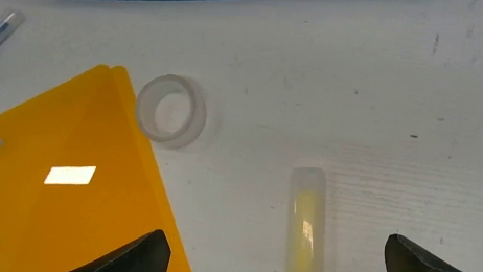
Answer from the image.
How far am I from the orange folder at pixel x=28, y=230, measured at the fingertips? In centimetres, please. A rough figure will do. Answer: Something like 27 centimetres.
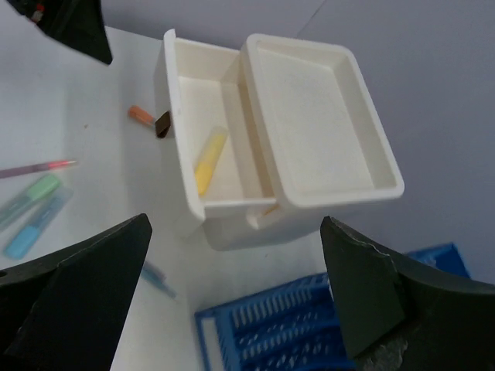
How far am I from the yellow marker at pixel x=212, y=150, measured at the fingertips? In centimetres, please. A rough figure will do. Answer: Something like 29 centimetres.
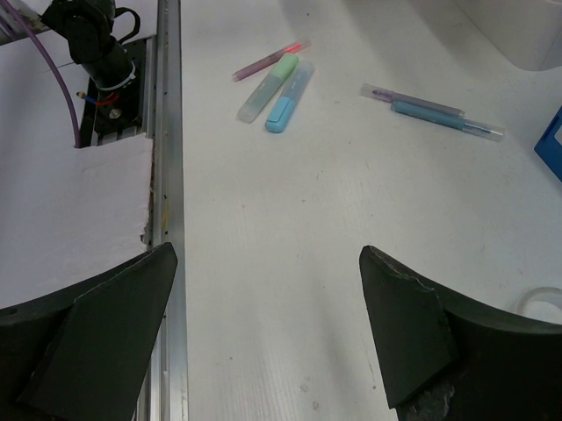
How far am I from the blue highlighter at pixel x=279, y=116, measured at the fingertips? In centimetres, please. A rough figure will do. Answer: Something like 29 centimetres.
